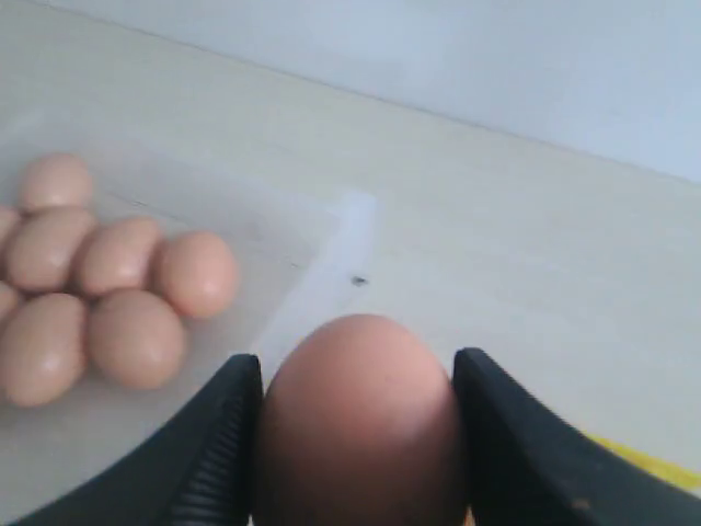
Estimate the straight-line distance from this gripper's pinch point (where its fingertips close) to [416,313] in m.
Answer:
0.219

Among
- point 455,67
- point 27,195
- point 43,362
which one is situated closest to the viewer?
point 43,362

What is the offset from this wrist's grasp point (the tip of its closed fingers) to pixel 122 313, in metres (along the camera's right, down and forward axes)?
(-0.116, 0.003, 0.154)

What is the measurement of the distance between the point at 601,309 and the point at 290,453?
30.1cm

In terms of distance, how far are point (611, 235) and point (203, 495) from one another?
14.60 inches

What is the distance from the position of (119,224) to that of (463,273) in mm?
215

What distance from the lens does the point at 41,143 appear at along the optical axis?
1.403 ft

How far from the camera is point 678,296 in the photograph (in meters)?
0.350

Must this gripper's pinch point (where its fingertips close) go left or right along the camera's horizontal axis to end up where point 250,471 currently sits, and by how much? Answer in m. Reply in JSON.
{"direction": "left", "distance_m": 0.020}

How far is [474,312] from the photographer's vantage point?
33.7 centimetres

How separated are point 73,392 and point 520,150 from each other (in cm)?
35.7

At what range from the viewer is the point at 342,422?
0.300ft

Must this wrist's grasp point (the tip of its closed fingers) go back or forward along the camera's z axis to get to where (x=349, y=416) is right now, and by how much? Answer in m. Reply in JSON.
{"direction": "back", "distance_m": 0.028}

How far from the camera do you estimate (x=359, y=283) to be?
349 millimetres

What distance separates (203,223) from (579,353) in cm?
25.7

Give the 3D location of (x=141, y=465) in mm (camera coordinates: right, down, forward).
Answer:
(-29, 31, 76)

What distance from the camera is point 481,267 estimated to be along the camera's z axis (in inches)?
14.19

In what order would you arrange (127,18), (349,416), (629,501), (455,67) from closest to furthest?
(629,501) < (349,416) < (455,67) < (127,18)

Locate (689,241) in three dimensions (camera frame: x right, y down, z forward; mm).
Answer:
(238, 0, 381)

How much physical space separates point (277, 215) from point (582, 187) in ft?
0.756

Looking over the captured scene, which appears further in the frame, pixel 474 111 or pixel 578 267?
pixel 474 111

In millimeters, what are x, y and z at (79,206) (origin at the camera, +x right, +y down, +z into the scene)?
(-164, -21, 331)

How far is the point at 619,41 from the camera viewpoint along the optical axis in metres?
0.352

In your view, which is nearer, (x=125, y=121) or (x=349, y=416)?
(x=349, y=416)

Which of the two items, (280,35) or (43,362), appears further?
(280,35)

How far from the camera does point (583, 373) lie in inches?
12.31

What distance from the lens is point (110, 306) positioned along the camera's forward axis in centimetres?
27.8
